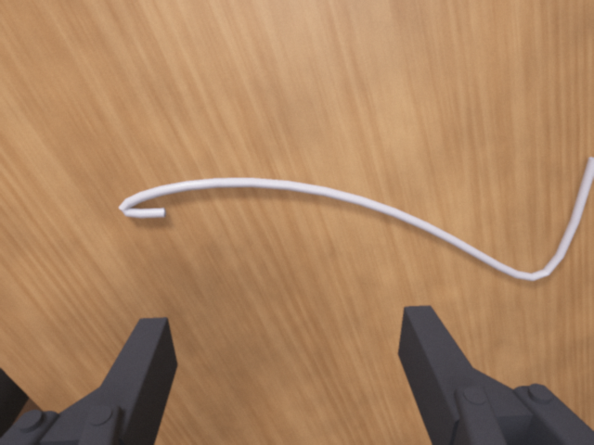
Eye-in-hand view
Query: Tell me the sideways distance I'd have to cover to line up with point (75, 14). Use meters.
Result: 0.089 meters to the left.
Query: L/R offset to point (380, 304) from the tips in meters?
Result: 0.062 meters to the right.
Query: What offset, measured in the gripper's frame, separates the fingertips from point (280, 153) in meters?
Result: 0.001 meters to the left, 0.029 meters up, 0.105 meters forward.
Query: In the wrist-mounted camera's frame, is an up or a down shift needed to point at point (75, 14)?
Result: Up.
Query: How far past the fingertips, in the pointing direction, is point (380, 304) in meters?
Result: 0.107 meters.
